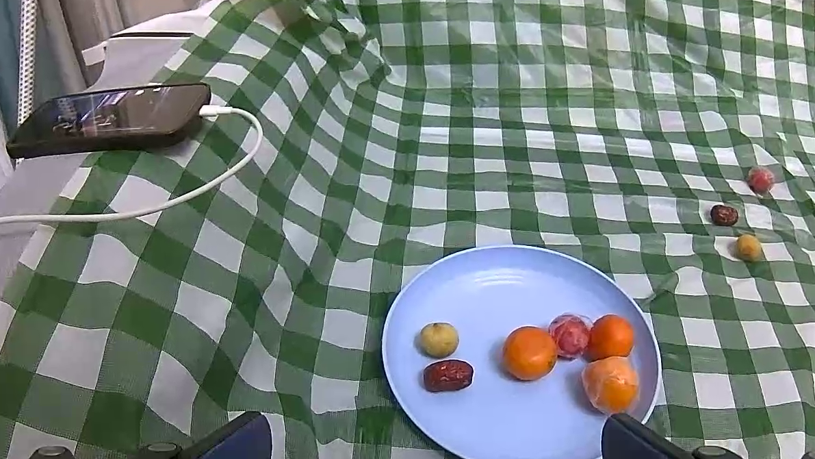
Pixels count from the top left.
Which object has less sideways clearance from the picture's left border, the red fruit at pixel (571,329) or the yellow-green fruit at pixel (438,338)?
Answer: the yellow-green fruit
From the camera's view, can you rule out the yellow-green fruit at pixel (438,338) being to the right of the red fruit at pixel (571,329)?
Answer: yes
